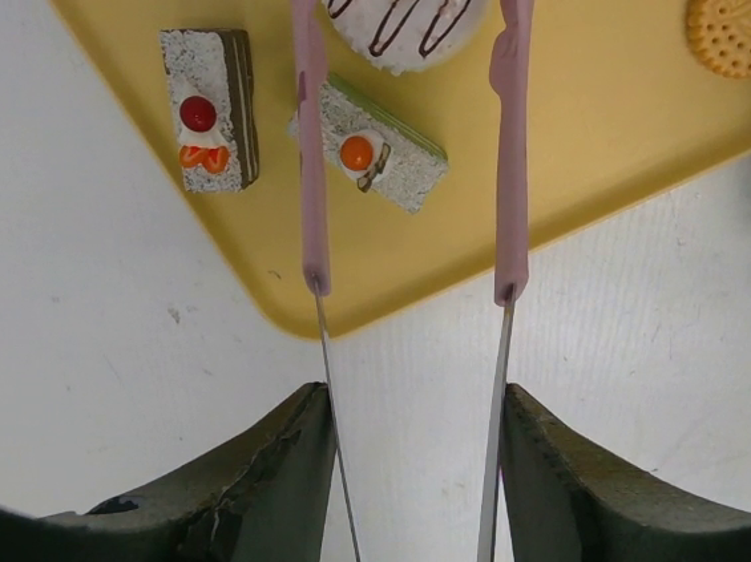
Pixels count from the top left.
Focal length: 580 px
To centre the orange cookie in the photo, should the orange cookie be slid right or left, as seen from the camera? left
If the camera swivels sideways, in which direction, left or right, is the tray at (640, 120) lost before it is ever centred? left
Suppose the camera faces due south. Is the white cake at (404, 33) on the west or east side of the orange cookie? east
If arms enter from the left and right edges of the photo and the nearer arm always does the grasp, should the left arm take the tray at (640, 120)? no
